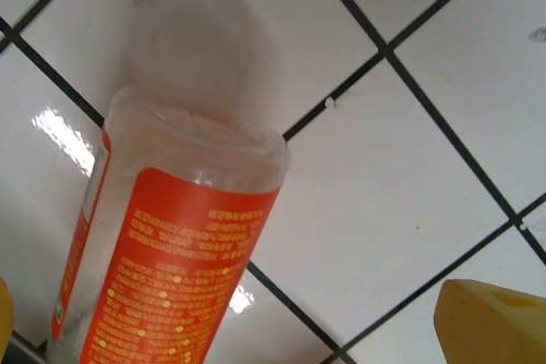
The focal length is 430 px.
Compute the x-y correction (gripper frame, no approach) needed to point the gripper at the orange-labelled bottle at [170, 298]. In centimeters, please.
Move the gripper 1.5 centimeters to the left and 2.1 centimeters down.
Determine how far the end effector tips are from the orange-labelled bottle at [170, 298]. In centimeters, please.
3.3 centimeters from the fingertips.
